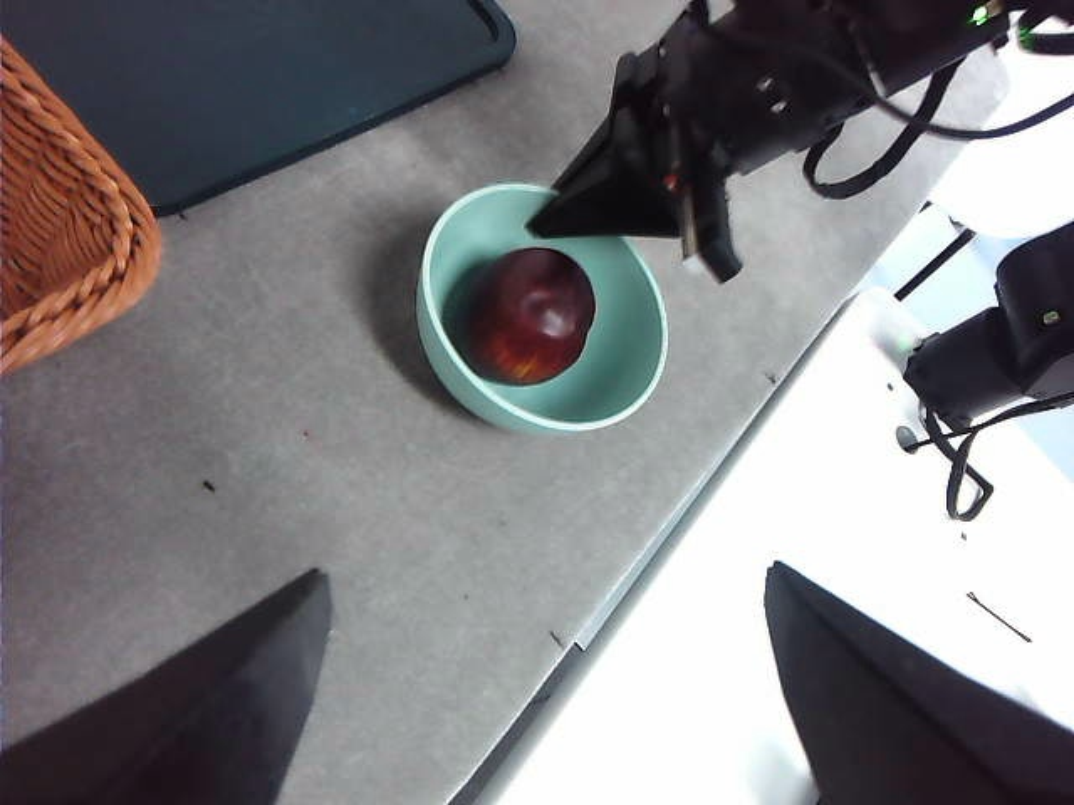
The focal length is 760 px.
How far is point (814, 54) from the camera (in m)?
0.28
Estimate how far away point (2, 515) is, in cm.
26.3
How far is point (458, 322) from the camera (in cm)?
35.8
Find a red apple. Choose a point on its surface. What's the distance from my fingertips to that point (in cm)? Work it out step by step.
Where the fingertips would meet: at (555, 586), depth ~ 12.3 cm
Red apple: at (531, 306), depth ~ 33.0 cm
Forward = object depth - fingertip depth = 33.0 - 12.3 = 20.7 cm
Right of the fingertips ~ -0.9 cm
Down from the fingertips ~ -7.2 cm
Straight-line distance = sqrt(forward**2 + right**2 + down**2) = sqrt(20.7**2 + (-0.9)**2 + (-7.2)**2) = 21.9 cm
